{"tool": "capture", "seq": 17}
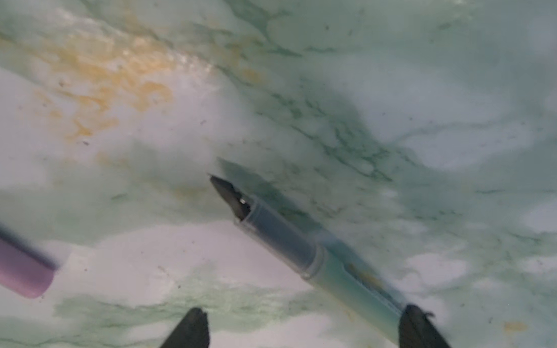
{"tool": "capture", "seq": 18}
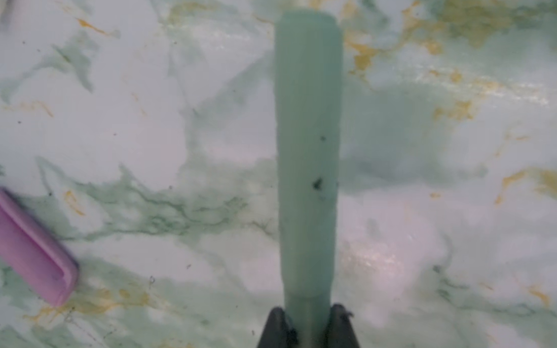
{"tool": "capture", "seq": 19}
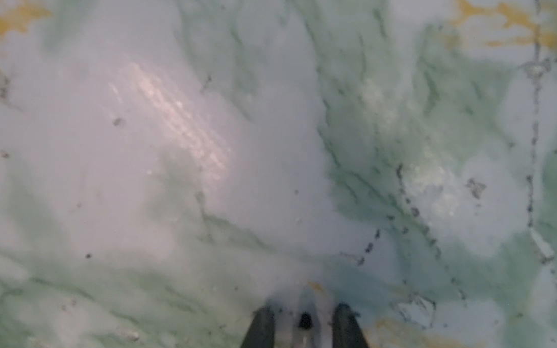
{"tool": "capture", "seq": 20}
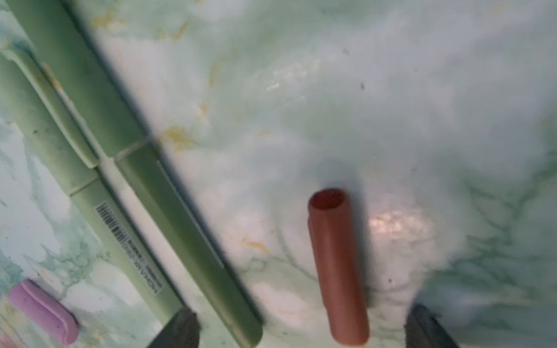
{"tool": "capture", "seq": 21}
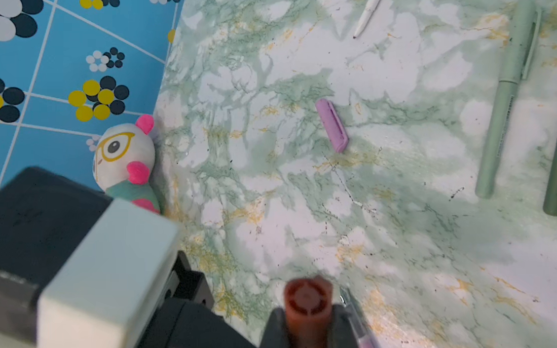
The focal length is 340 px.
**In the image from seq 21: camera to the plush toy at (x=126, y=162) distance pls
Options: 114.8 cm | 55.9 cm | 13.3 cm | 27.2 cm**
55.9 cm

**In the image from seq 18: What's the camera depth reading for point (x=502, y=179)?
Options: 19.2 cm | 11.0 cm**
11.0 cm

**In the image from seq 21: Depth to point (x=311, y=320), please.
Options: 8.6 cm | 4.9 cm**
8.6 cm

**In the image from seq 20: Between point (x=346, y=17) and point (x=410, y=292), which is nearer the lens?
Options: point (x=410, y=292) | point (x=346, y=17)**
point (x=346, y=17)

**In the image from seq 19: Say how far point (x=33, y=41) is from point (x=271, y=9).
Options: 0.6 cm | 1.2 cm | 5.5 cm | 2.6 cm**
5.5 cm

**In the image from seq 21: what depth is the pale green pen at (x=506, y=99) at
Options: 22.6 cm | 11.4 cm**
22.6 cm

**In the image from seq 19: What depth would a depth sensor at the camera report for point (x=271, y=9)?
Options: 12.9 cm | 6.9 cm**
6.9 cm

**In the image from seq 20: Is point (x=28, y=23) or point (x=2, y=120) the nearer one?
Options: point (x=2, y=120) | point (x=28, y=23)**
point (x=28, y=23)

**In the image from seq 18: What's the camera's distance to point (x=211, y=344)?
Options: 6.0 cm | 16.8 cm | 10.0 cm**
16.8 cm

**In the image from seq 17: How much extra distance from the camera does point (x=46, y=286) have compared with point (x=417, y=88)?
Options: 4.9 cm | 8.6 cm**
4.9 cm

